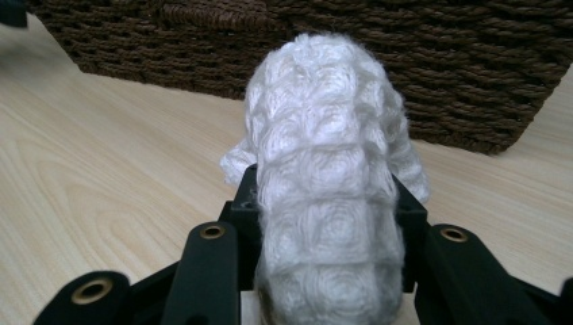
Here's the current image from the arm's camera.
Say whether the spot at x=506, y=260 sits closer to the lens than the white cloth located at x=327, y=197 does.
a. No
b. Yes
a. No
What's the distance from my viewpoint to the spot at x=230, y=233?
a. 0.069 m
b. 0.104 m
a. 0.069 m
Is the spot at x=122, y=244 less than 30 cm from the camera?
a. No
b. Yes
b. Yes
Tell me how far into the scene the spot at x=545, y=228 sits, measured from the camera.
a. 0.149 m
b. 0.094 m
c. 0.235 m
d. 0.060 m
a. 0.149 m
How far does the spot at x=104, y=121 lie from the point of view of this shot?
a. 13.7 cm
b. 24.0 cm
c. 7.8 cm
b. 24.0 cm
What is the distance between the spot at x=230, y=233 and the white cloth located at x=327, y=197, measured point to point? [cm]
2.5 cm
